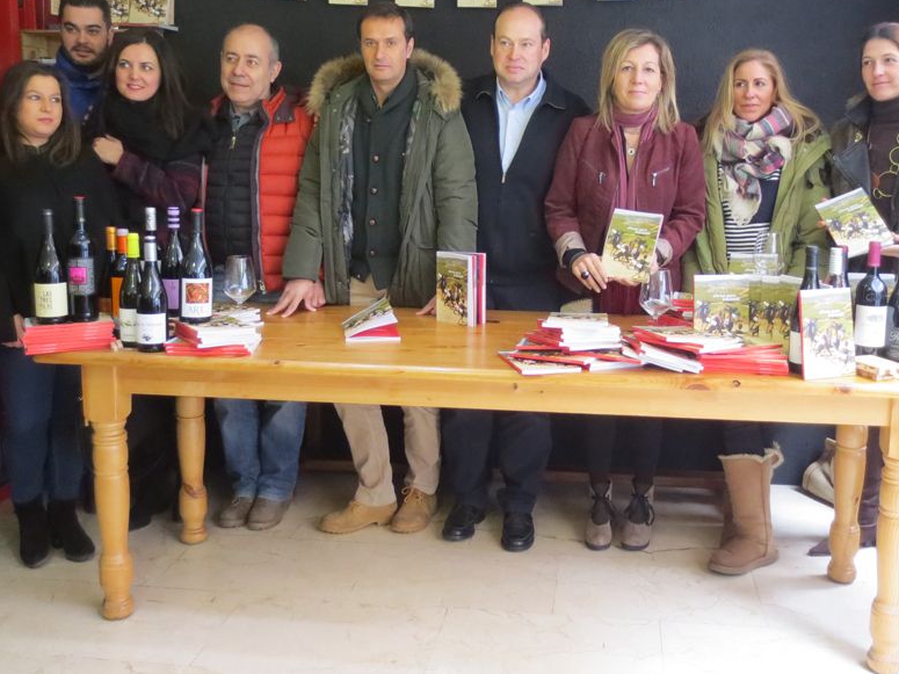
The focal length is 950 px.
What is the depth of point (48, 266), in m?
2.594
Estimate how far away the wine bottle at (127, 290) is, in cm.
260.0
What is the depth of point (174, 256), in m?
2.779
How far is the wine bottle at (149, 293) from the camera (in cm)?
257.4
